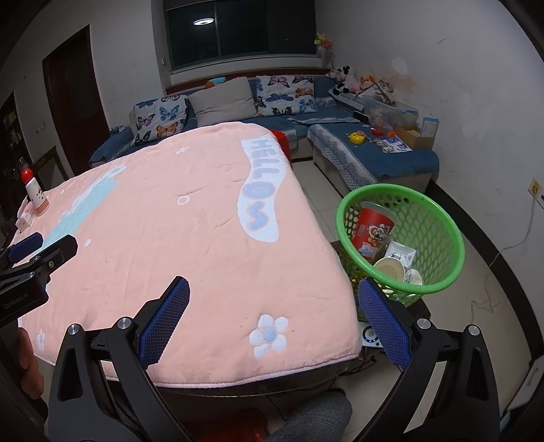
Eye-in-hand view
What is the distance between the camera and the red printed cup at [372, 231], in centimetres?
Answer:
roughly 36.4 centimetres
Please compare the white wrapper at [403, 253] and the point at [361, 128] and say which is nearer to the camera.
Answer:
the white wrapper at [403, 253]
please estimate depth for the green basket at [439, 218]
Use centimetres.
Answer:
roughly 35.0 centimetres
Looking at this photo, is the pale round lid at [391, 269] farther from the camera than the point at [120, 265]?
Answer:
yes
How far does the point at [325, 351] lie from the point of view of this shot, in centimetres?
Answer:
roughly 17.7 centimetres
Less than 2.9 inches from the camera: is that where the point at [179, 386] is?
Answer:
no
